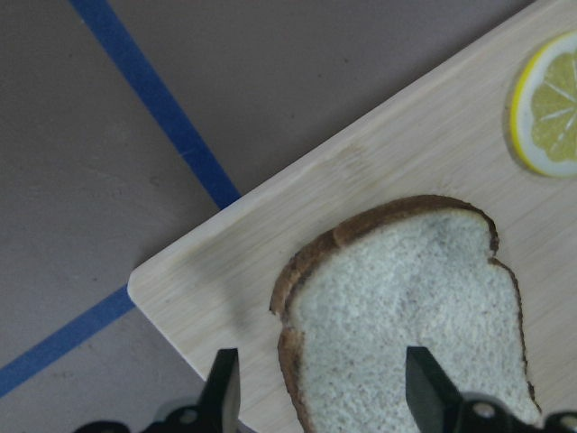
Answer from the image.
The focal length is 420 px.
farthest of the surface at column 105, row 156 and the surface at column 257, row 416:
surface at column 257, row 416
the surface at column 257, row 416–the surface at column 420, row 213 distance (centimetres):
11
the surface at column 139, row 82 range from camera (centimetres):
15
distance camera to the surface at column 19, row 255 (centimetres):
15
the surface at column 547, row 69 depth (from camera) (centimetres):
16
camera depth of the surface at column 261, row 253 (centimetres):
16
